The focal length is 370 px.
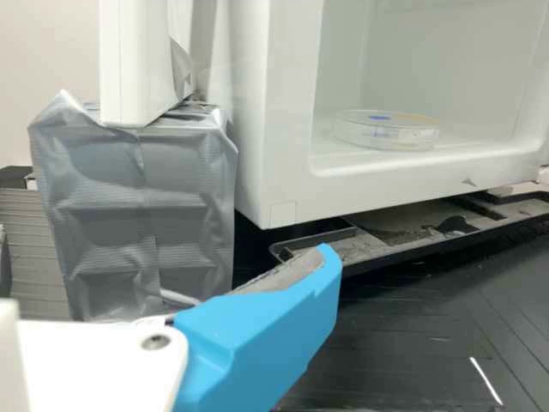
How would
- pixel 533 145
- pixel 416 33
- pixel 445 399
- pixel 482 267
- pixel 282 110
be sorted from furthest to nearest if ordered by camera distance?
pixel 416 33, pixel 533 145, pixel 482 267, pixel 282 110, pixel 445 399

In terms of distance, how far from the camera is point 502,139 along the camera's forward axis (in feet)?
1.259

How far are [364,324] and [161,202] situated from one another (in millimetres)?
136

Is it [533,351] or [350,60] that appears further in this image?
[350,60]

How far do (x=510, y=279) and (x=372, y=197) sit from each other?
0.114 m

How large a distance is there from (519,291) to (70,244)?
28.6 cm

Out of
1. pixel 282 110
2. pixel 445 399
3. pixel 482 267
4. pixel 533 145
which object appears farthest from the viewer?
pixel 533 145

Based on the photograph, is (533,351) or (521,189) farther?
(521,189)

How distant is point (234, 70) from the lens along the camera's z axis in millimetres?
244

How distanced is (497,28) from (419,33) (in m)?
0.098

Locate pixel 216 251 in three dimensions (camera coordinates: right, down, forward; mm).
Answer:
(-35, 26, 216)

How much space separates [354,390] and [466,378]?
5.8 cm

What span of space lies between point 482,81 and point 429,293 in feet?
0.885

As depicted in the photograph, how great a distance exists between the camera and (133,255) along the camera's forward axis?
0.209 m

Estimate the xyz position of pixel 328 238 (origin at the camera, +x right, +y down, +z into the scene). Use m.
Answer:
(0.039, 0.025, 0.287)

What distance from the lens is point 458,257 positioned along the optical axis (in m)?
0.301

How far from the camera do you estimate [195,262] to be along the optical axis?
218 mm

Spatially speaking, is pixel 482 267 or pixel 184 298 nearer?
pixel 184 298

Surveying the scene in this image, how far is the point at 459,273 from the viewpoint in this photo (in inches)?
10.96

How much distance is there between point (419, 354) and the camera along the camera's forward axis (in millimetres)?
202

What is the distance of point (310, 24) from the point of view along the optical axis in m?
0.210

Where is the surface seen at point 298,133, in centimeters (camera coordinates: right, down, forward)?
(1.3, -4.5, 23.1)

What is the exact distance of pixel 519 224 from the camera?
1.086 ft
